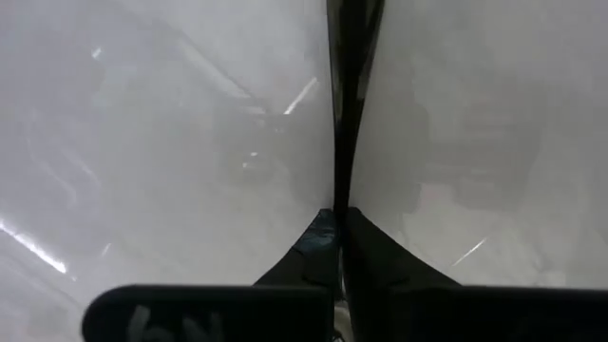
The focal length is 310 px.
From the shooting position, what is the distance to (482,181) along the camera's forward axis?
9.0 cm

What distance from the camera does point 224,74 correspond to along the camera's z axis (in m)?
0.089

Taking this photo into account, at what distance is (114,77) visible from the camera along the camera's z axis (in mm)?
94

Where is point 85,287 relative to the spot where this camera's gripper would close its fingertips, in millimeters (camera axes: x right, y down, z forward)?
(-102, 28, 17)

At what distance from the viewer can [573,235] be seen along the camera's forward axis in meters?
0.092

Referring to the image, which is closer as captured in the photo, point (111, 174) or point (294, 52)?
point (294, 52)

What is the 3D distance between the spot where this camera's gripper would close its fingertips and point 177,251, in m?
0.059

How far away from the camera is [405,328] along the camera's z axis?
50mm

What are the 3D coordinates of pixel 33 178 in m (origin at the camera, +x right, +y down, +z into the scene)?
(-0.099, 0.002, 0.111)

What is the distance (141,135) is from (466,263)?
0.114m

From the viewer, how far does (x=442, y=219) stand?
9.3cm

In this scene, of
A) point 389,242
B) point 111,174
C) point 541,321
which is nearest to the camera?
point 541,321

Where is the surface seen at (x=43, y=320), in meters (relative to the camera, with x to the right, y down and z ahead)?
(-0.118, 0.066, 0.137)

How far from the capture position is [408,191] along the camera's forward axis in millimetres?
89

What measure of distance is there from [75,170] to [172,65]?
5.5cm

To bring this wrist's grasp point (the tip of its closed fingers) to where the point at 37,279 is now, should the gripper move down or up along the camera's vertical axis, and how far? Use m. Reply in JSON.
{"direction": "down", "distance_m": 0.026}

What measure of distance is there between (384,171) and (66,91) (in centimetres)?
10.3

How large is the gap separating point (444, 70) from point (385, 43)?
0.017 m

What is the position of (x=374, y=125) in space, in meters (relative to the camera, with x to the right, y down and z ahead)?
(0.019, -0.013, 0.084)

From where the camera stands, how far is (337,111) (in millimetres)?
85

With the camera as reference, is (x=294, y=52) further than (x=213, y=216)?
No

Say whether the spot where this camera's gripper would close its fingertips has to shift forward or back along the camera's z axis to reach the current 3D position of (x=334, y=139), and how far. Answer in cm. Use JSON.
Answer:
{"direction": "back", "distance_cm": 2.1}

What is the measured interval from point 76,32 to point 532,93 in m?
0.130

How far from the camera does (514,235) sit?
9.5 cm

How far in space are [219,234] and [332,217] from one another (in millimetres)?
41

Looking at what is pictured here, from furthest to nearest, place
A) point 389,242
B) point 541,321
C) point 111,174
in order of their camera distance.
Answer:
point 111,174 > point 389,242 > point 541,321

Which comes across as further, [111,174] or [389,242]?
[111,174]
